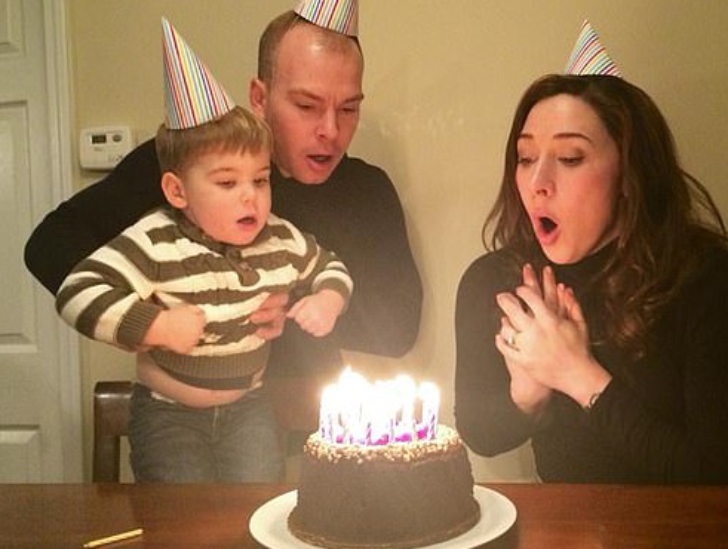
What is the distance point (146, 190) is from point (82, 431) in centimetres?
58

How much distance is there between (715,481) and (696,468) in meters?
0.03

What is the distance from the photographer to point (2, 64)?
5.35ft

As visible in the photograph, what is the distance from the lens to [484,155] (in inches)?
56.1

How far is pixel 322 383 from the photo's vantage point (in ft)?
4.61

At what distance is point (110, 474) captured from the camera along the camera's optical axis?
147cm

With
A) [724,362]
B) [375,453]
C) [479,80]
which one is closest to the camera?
[375,453]

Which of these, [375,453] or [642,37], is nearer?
[375,453]

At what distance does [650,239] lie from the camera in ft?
4.12

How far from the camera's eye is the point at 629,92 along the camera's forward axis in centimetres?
128

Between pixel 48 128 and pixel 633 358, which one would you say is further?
pixel 48 128

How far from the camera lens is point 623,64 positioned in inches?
54.6

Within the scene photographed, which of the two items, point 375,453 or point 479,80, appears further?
point 479,80

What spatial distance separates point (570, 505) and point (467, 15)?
2.89 feet

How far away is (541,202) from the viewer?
4.28 ft

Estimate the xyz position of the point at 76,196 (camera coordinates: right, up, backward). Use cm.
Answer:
(-52, 14, -144)

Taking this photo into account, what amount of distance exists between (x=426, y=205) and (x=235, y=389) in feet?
1.59

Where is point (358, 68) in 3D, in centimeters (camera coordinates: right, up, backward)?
(-1, 36, -137)

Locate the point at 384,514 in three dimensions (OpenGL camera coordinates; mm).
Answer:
(23, -264, -863)

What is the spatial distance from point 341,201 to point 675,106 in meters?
0.62

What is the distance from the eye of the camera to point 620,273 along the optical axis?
1.26 m

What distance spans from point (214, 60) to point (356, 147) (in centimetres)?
33

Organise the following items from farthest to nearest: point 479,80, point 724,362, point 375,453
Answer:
1. point 479,80
2. point 724,362
3. point 375,453
